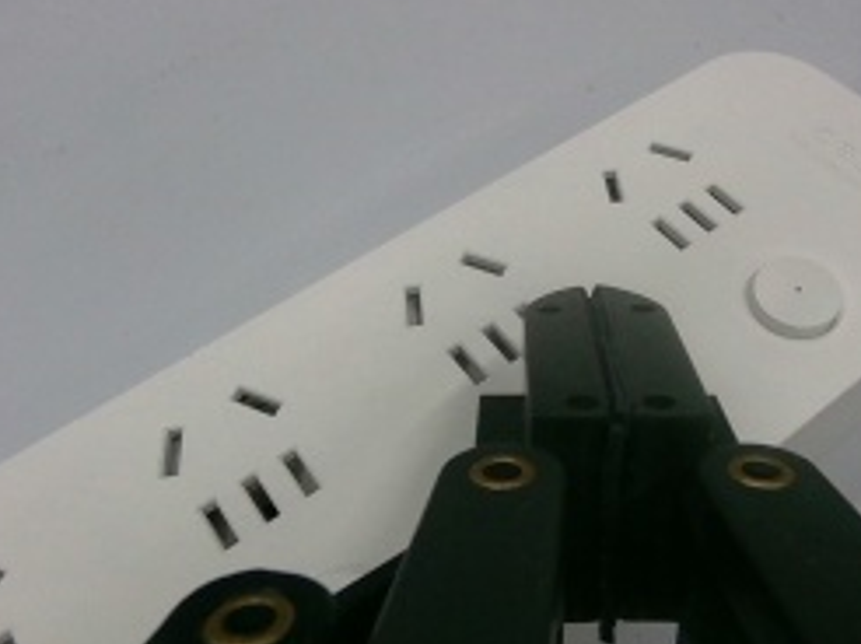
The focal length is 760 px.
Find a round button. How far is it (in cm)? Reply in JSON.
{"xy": [796, 299], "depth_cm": 12.0}
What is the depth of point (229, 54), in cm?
20.4
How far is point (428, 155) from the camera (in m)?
0.183
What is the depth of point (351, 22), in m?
0.209
